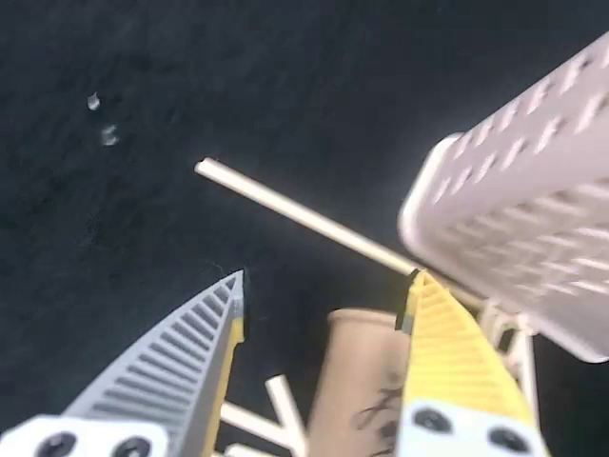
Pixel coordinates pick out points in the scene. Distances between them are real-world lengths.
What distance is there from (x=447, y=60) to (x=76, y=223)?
0.21m

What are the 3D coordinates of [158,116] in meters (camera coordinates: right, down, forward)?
(-0.063, -0.050, 0.203)

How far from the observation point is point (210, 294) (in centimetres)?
11.5

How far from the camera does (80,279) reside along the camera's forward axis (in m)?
0.18

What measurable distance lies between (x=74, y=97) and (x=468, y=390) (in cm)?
19.6

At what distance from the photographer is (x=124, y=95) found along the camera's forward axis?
20.2cm

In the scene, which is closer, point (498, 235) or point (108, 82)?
point (498, 235)

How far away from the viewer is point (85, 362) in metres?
0.18

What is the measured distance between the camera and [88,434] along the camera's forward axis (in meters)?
0.07

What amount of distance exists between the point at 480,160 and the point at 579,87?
0.156 ft

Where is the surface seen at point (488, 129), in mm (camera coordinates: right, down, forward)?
(83, -40, 185)

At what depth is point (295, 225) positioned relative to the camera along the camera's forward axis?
0.21 meters

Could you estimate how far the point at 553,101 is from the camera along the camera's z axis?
0.14 metres

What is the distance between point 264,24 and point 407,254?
141 millimetres

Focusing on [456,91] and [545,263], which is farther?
[456,91]

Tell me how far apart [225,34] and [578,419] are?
27.3cm

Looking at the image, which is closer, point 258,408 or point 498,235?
point 498,235

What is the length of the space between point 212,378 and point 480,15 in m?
0.26

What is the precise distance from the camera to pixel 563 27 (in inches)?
10.83

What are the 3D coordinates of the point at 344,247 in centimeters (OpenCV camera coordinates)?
(2.5, 1.2, 21.2)

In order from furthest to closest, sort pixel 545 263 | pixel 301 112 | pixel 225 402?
pixel 301 112 → pixel 225 402 → pixel 545 263

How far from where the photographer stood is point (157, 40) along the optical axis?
21.5cm

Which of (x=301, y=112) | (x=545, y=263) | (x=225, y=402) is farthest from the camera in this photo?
(x=301, y=112)
